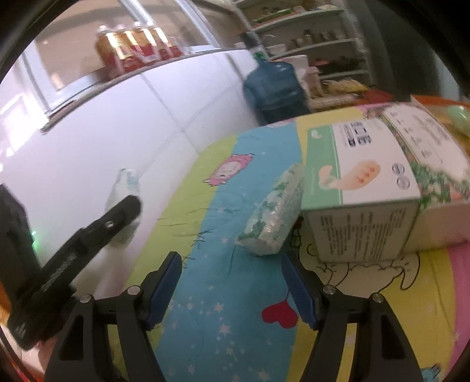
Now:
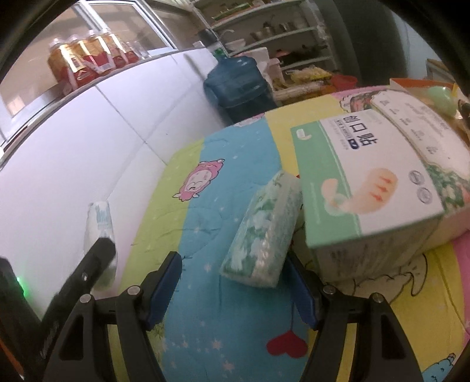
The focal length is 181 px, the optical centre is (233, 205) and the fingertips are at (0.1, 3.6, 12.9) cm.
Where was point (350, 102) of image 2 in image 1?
[367, 113]
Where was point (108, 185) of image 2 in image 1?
[144, 164]
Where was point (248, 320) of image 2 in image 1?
[251, 286]
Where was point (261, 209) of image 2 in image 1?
[275, 189]
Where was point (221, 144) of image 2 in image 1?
[252, 140]
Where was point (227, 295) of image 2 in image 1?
[238, 263]
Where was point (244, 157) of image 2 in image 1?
[271, 154]
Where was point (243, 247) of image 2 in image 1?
[255, 216]
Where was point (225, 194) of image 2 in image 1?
[250, 183]
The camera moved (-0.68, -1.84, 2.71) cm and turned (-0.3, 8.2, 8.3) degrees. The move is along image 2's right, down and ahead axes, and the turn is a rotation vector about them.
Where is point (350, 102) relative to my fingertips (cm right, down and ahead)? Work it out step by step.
Match in image 1: (367, 113)
Lens distortion: too large to triangulate
Depth ≈ 13.0 cm
Right of the camera ≈ 11.8 cm
Down from the camera ≈ -10.3 cm
Offset = (right, down, depth) - fingertips = (11.8, -10.3, 13.0) - (0.1, 3.6, 12.9) = (11.7, -13.9, 0.1) cm
Is that point where the fingertips would close? no
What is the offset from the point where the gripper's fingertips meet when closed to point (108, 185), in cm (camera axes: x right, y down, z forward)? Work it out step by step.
Match in image 1: (144, 164)
Lens distortion: too large to triangulate
Depth ≈ 25.9 cm
Right of the camera ≈ -21.6 cm
Down from the camera ≈ -3.4 cm
Offset = (right, down, depth) - fingertips = (-21.6, -3.4, 25.9) - (0.1, 3.6, 12.9) = (-21.7, -7.0, 13.0) cm
Is that point where the fingertips would close? no
